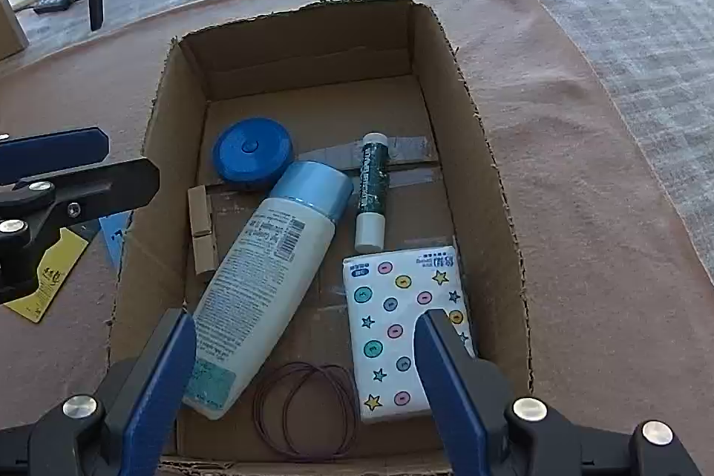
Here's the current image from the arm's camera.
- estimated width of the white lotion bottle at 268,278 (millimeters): 42
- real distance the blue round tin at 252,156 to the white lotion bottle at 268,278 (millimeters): 83
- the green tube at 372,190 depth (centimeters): 23.9
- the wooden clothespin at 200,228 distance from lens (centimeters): 24.7
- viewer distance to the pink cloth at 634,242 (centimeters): 21.0
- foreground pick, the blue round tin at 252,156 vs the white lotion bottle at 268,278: white lotion bottle
